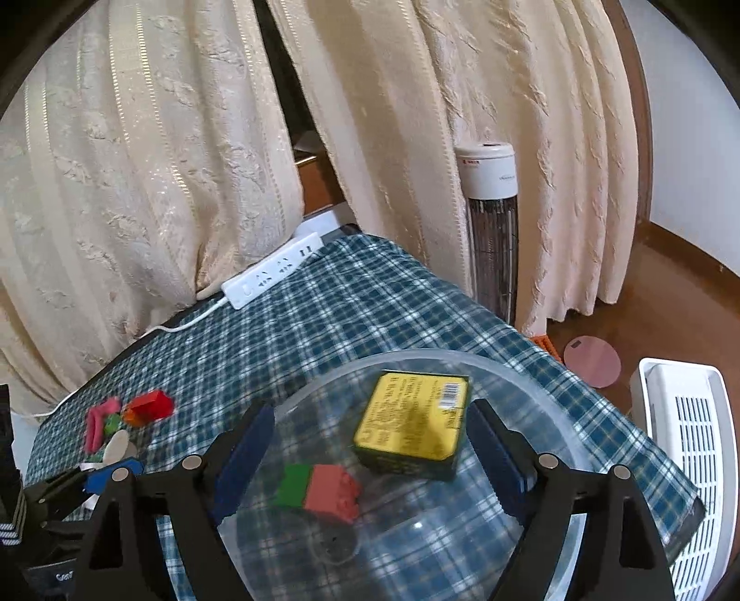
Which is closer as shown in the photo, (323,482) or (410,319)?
(323,482)

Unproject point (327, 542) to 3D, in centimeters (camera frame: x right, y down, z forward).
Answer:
(-2.9, 14.2, 14.5)

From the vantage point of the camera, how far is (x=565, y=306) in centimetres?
99.3

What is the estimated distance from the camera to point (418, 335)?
266 mm

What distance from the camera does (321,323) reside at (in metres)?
0.327

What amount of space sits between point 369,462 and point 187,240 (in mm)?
453

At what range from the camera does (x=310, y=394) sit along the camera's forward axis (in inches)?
8.31

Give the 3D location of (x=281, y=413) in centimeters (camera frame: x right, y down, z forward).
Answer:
(-6.9, 6.7, 20.3)

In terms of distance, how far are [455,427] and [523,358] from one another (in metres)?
0.102

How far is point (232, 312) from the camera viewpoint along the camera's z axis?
1.388ft

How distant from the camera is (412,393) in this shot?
0.178 m

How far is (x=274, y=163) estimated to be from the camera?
34.7 cm

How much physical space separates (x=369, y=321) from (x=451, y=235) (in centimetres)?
27.4

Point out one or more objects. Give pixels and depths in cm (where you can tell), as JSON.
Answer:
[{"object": "clear plastic bowl", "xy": [577, 456]}, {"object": "green-and-pink toy brick", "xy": [320, 485], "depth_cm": 14.9}]

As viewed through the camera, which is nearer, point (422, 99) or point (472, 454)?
point (472, 454)

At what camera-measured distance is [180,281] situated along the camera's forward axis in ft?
1.356

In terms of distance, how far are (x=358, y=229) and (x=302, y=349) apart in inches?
12.97

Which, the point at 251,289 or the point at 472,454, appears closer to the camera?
the point at 472,454
